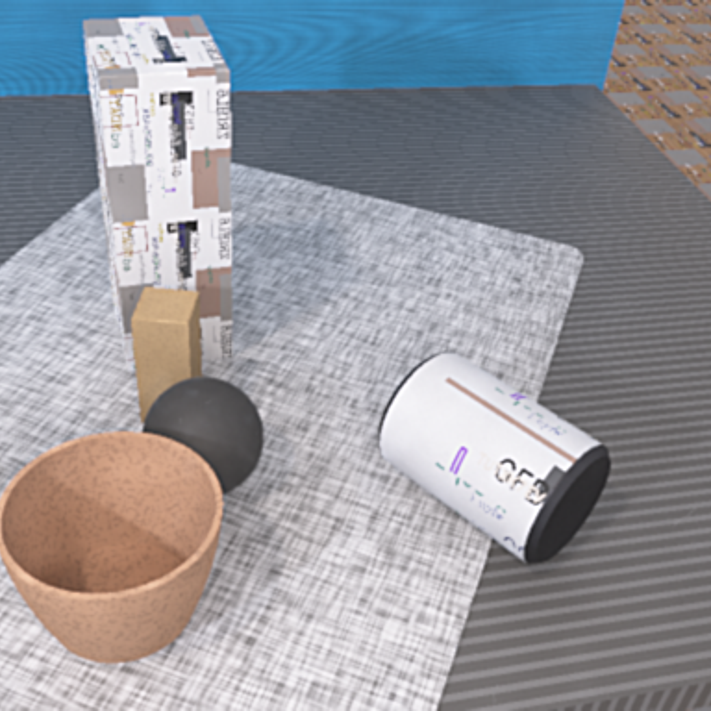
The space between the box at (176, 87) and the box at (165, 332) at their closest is 0.021 m.
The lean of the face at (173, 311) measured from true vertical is 89°.
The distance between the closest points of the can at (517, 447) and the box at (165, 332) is 0.114 m.
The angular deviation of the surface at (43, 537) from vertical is 14°.
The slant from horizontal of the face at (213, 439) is 50°.
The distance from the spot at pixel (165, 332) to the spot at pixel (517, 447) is 0.204 m.
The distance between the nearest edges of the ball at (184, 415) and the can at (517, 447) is 0.064 m.
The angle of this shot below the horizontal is 39°.
